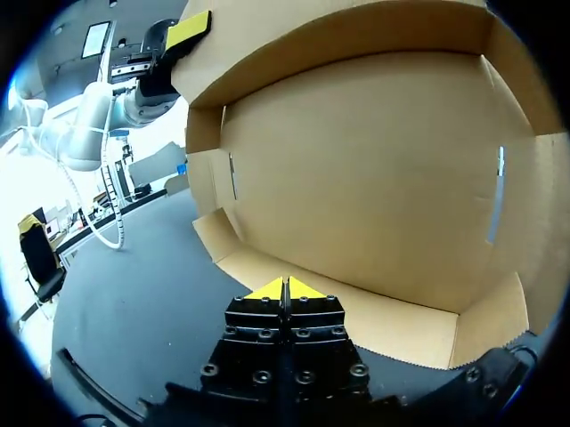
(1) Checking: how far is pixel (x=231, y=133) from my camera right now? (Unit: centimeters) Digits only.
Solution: 14.5
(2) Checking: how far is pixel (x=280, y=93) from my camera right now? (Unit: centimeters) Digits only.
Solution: 10.1
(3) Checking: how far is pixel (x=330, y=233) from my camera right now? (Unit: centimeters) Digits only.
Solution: 10.9
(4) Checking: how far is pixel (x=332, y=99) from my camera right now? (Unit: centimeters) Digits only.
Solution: 8.3
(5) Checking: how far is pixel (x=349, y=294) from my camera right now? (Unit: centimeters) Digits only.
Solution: 10.4
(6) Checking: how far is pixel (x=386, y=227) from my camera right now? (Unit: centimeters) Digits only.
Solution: 8.5
